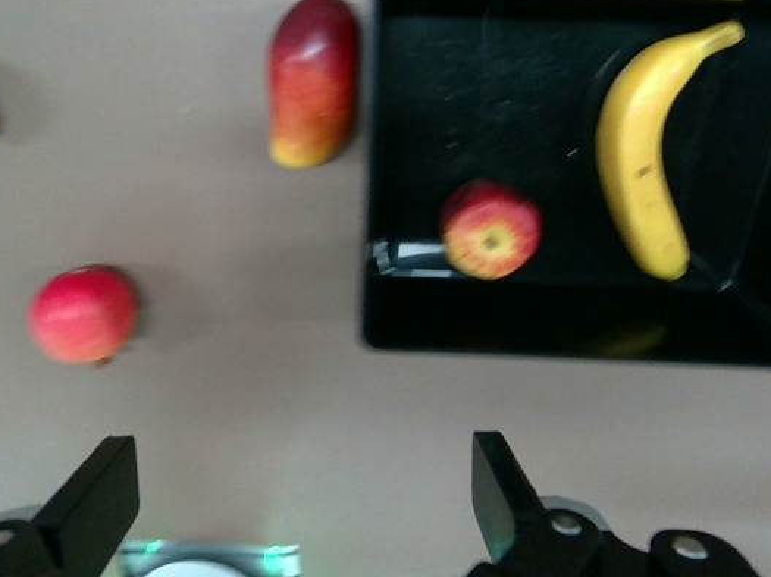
Sliding the apple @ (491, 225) straight sideways in the image until it meets the banana, which direction would it travel: right or left?
1. right
2. left
1. right

Trimming the picture from its left side, which would disappear sooner: the banana or the apple?
1. the banana
2. the apple
2. the apple

Starting a slow upward pan at the bottom of the picture, which would a viewer see before the other: the apple or the banana?
1. the banana
2. the apple
2. the apple

